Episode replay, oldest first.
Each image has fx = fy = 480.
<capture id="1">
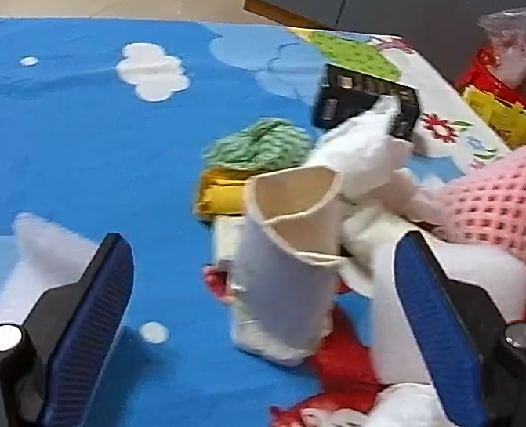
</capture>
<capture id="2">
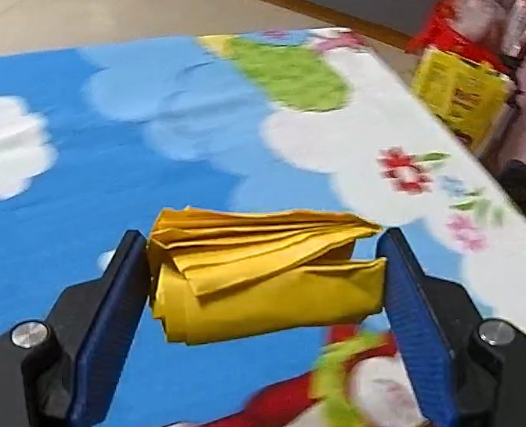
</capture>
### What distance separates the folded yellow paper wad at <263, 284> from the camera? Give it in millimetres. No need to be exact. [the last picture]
108 mm

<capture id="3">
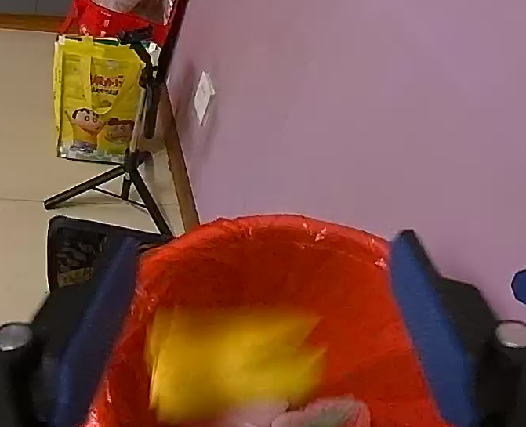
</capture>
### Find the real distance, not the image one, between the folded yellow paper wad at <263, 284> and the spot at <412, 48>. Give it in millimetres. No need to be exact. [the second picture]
1515 mm

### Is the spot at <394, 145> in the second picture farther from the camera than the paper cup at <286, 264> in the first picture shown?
yep

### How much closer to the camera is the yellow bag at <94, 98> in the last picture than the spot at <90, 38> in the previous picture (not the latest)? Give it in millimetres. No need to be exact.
325 mm

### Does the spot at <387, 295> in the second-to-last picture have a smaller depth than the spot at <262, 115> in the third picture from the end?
yep

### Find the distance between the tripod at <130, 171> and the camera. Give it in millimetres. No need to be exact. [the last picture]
1019 mm

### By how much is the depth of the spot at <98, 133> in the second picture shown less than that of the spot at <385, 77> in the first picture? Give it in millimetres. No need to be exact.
176 mm

